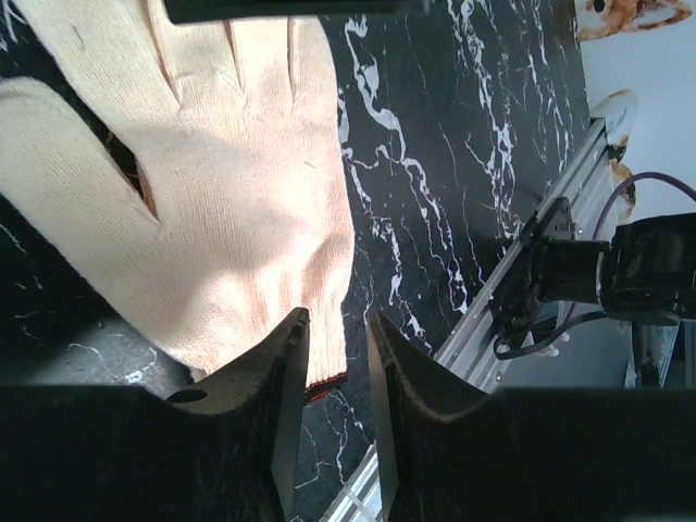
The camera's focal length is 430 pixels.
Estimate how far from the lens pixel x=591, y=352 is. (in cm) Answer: roughly 60.9 centimeters
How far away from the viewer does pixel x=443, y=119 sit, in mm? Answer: roughly 314 millimeters
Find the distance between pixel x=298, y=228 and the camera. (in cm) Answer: roughly 19.9 centimeters
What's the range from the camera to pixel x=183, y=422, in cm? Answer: roughly 4.1 centimeters
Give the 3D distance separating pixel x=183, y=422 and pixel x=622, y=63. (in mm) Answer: roughly 699 millimeters
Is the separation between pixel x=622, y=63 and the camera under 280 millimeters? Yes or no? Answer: no
